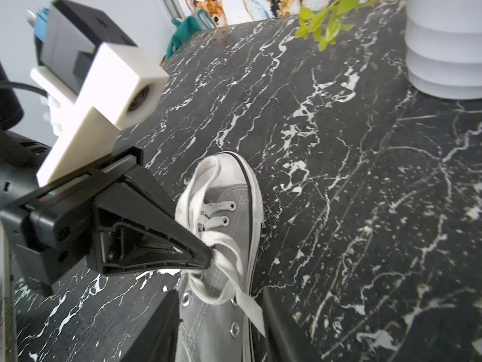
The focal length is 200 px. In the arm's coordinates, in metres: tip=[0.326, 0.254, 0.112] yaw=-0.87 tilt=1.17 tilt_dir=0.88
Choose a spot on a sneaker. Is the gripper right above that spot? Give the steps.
Sneaker: pixel (219, 207)
Spot straight below the gripper: (276, 325)
Offset right in the image ≈ -0.030 m
Offset up in the image ≈ 0.083 m
Image right, in the arm's axes = (cos(yaw), sin(yaw)) = (cos(-0.87), sin(-0.87)) = (0.645, -0.764)
Image up, in the arm's axes = (-sin(yaw), cos(yaw)) = (0.764, 0.645)
Move = offset right · image right + offset up · image up = -0.030 · (0.645, -0.764) + 0.083 · (0.764, 0.645) = (0.044, 0.076) m
New position = tip + move = (0.326, 0.254) + (0.044, 0.076) = (0.370, 0.330) m
Distance to move = √(0.044² + 0.076²) = 0.088 m
Lined up (within 0.02 m)? 0.088 ≥ 0.02, so no
